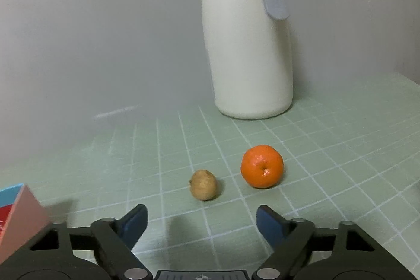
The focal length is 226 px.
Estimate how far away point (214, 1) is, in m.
0.232
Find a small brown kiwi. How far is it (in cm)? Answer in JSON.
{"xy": [204, 185], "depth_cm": 18.5}
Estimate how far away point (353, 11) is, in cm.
33.8
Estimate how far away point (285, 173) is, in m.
0.208
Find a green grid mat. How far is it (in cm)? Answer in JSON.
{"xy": [338, 175], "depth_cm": 18.9}
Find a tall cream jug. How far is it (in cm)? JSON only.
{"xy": [248, 45], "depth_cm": 24.6}
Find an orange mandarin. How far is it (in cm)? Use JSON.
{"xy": [262, 166], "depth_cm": 18.1}
